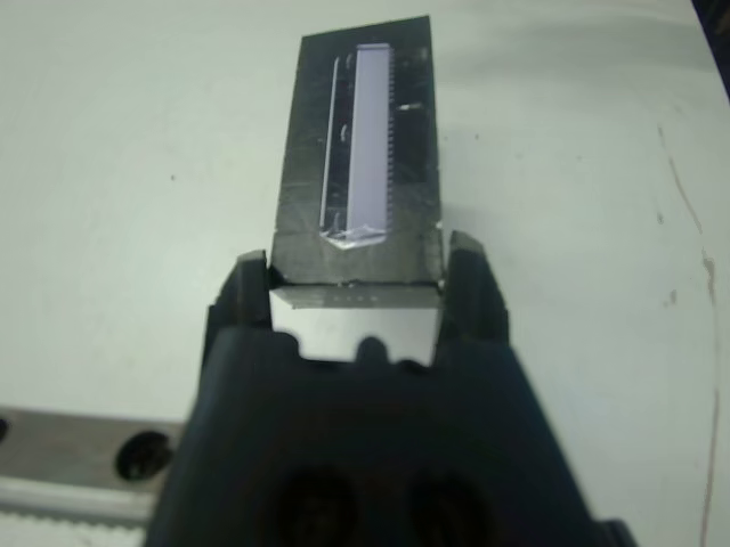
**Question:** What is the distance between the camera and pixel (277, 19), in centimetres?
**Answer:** 31 centimetres

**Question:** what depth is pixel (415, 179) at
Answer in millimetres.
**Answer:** 122 millimetres

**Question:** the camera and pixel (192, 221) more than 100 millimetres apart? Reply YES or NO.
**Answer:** YES

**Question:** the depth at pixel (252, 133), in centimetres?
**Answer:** 25 centimetres

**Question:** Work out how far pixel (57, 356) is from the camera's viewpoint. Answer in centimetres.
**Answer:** 19 centimetres

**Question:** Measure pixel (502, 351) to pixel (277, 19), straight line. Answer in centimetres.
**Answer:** 36 centimetres

